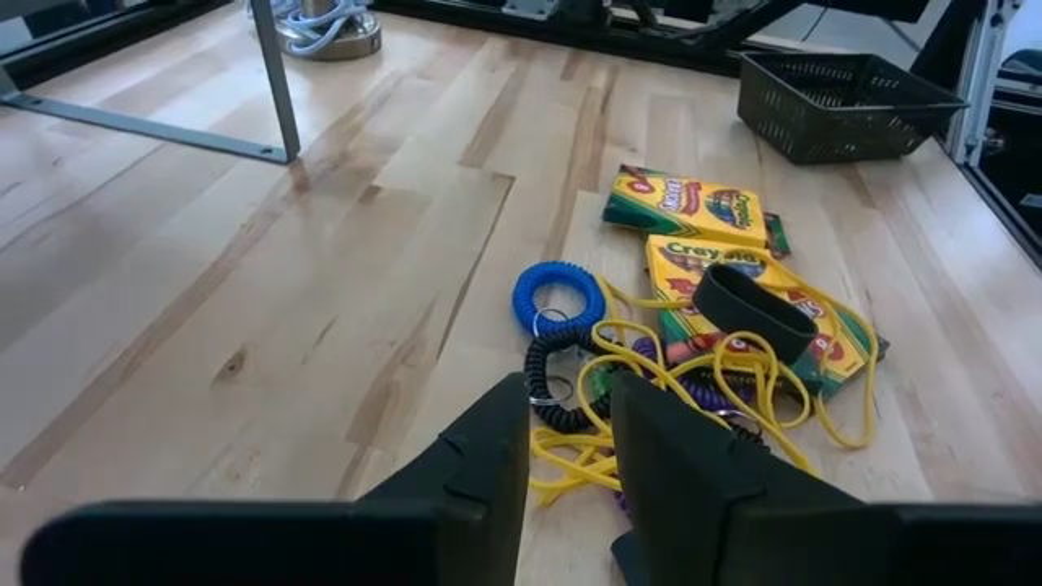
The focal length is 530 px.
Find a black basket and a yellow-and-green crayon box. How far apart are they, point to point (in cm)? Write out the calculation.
Black basket: at (808, 119), depth ≈ 40.1 cm
Yellow-and-green crayon box: at (668, 204), depth ≈ 33.0 cm
Gap in the image plane ≈ 14.9 cm
Depth gap = 40.1 − 33.0 = 7.1 cm
Distance = √(gap in the image plane² + depth gap²) = √(14.9² + 7.1²) = 16.5 cm
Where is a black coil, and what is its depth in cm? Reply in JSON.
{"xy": [565, 420], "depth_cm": 21.9}
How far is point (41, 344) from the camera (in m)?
0.23
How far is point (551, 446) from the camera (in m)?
0.22
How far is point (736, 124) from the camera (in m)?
0.47
